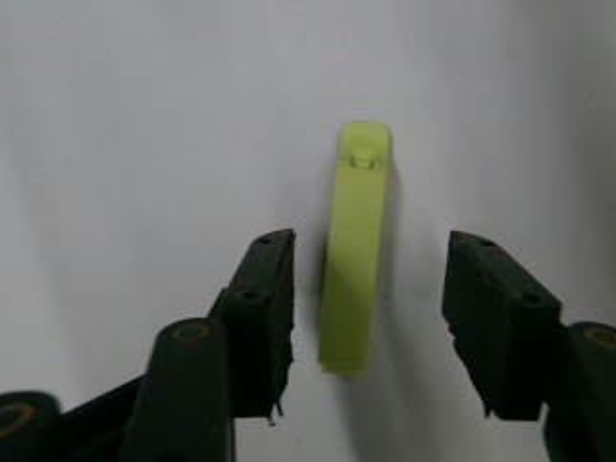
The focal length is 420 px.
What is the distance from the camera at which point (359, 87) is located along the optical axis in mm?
115

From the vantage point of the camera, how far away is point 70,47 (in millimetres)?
125

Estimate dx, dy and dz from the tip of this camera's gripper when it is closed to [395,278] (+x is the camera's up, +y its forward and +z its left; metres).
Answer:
(-0.005, 0.004, -0.010)

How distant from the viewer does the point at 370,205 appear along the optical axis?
10.5 centimetres

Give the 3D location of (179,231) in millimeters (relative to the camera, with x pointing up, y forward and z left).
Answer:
(0, 123, 37)

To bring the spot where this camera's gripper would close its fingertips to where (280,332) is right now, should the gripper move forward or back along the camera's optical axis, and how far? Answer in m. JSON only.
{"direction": "back", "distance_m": 0.035}

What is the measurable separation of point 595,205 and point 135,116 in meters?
0.131

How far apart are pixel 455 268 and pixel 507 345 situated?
23mm

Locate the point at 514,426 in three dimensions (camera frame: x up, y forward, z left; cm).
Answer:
(-5.4, 11.1, -5.7)

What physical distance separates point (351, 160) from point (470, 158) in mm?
33

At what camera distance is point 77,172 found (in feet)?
0.413

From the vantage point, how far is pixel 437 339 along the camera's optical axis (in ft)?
0.377

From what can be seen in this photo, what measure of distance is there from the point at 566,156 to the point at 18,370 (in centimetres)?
17.1

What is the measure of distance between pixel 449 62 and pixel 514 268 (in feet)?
0.213

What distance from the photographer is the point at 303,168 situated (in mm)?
118

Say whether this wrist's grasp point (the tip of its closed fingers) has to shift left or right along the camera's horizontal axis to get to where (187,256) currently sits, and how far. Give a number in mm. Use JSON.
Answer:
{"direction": "left", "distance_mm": 49}

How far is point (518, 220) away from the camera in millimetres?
111

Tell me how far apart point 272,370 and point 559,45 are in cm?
11.1

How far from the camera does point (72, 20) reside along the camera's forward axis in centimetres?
12.4

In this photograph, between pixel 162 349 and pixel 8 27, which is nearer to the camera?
pixel 162 349

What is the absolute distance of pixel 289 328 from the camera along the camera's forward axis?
89mm

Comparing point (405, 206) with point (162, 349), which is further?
point (405, 206)

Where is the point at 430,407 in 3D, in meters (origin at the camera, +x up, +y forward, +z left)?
(-0.050, 0.116, -0.035)

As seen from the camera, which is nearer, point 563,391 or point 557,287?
point 563,391

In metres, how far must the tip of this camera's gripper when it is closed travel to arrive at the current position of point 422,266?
0.018
